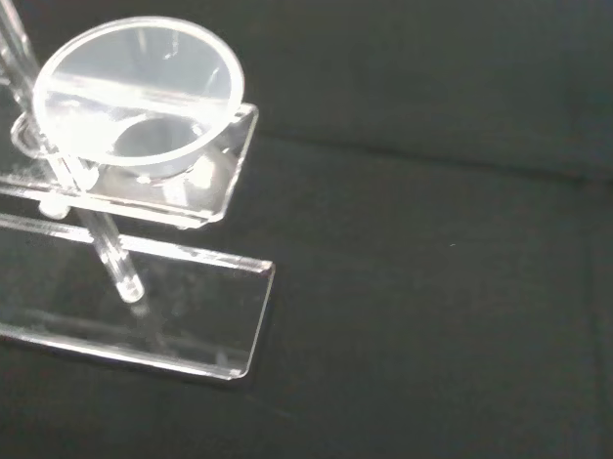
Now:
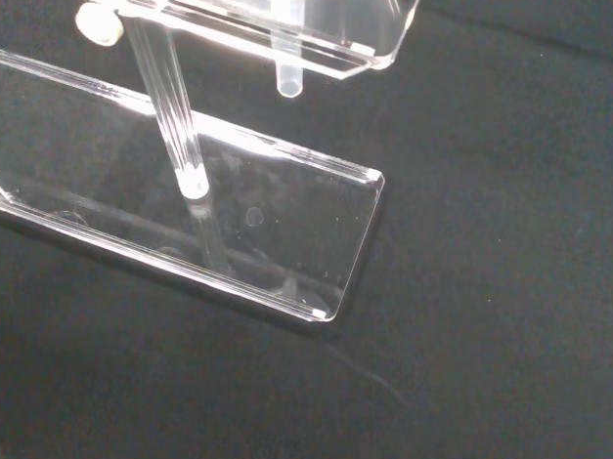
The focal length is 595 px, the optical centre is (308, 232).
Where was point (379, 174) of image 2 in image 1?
[270, 263]
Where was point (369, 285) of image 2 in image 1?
[269, 345]
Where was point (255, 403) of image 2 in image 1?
[193, 445]
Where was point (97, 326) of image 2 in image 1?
[69, 408]
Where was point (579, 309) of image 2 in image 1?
[419, 339]
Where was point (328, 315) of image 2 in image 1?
[241, 372]
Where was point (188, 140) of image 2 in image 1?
[121, 259]
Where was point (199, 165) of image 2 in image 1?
[134, 276]
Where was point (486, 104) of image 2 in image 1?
[343, 201]
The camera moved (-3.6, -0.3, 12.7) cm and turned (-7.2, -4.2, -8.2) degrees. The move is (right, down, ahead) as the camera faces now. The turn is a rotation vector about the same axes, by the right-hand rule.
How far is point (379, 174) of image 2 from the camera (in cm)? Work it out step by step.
Match in image 1: (270, 263)
Lens distortion: small
Corrected for the turn = (270, 263) rotated by (7.2, 4.2, 8.2) degrees = (315, 186)
Parallax in x = 315 - 379 = -64 px
Pixels from centre = 315 - 308 = 7 px
Depth = (focal length · move right - pixels from centre · move ahead) / parallax = (595 · (-3.6) - 7 · 12.7) / (-64) = (-2142 - 88.9) / (-64) = -2230.9 / (-64) = 34.9 cm
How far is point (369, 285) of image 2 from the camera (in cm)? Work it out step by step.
Match in image 1: (269, 345)
Lens distortion: small
Corrected for the turn = (269, 345) rotated by (7.2, 4.2, 8.2) degrees = (303, 265)
Parallax in x = 303 - 369 = -66 px
Pixels from centre = 303 - 308 = -5 px
Depth = (focal length · move right - pixels from centre · move ahead) / parallax = (595 · (-3.6) - (-5) · 12.7) / (-66) = (-2142 - (-63.5)) / (-66) = -2078.5 / (-66) = 31.5 cm
